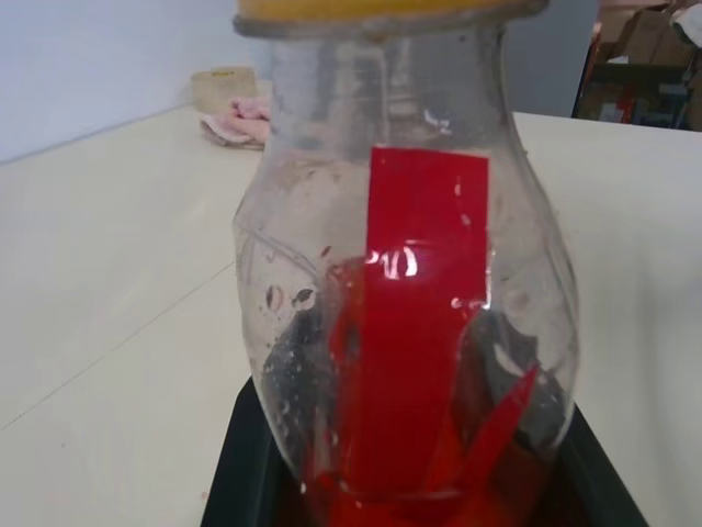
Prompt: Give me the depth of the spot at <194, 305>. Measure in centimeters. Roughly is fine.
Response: 31 cm

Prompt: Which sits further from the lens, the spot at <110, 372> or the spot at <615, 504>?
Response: The spot at <110, 372>

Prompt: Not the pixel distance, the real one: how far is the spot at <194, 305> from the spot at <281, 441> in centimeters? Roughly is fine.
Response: 27 cm

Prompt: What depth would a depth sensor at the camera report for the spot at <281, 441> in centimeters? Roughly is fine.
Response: 6 cm

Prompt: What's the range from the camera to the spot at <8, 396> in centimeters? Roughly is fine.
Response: 25 cm

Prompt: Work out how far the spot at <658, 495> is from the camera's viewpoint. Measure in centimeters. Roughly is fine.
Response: 19 cm

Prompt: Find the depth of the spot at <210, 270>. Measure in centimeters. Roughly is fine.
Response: 34 cm

